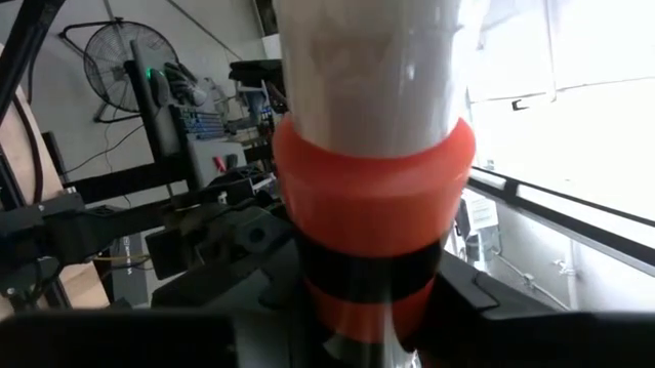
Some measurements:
Which one's further back, pixel column 619, row 274 or pixel column 62, row 283? pixel column 619, row 274
Can you tell me which is farther away, pixel column 99, row 153 or pixel column 540, row 115? pixel column 540, row 115
how much farther is pixel column 262, row 48 compared to pixel column 39, row 216
[meters] 4.34
Is pixel column 572, row 79 nearer than 1m to the camera or not? No
